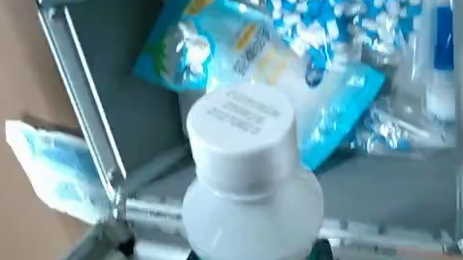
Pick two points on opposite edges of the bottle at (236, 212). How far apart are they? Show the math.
True span ≈ 4.4 cm
Edges: (182, 212), (322, 212)
Apparent span = 322 - 182 = 140 px
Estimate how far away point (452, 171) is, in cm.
23.2
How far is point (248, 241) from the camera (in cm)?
10.7
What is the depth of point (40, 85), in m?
0.469
